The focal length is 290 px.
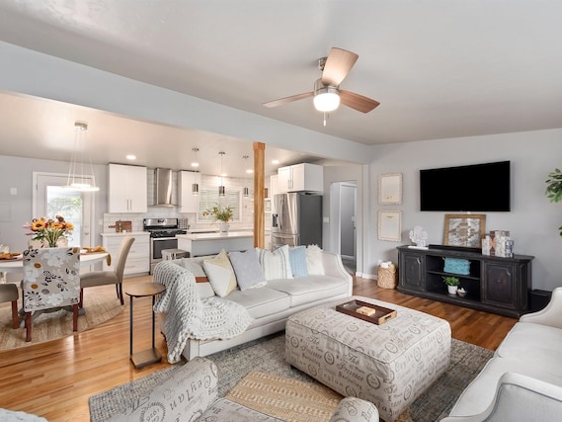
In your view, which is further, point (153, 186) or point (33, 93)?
point (153, 186)

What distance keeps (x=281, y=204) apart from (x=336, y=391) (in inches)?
176

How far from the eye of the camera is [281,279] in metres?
3.61

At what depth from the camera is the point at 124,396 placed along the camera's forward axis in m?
2.13

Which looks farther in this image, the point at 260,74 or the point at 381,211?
the point at 381,211

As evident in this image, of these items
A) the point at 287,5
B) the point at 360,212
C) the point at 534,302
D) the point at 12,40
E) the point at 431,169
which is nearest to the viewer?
the point at 287,5

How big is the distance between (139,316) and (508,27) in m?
4.47

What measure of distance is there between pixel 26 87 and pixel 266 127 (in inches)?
92.2

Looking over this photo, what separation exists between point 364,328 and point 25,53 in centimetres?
330

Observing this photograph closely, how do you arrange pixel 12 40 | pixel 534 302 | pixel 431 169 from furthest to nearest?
pixel 431 169 → pixel 534 302 → pixel 12 40

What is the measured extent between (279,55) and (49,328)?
12.4 feet

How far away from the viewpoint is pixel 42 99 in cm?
240

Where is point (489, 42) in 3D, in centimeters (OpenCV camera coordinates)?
(145, -117, 195)

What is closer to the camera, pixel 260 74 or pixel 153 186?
pixel 260 74

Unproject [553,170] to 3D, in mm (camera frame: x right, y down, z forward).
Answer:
(3623, -538, 3698)

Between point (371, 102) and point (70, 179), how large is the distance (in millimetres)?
6016

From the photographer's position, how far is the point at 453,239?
4.51 meters

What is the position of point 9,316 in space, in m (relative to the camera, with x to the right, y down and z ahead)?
(-3.32, 1.30, 3.74)

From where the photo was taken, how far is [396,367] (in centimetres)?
180

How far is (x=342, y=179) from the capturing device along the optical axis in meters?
6.21

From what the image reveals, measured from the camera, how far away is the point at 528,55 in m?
2.08

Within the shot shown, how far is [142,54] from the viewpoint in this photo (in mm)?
2309

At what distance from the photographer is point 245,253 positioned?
3.40 meters
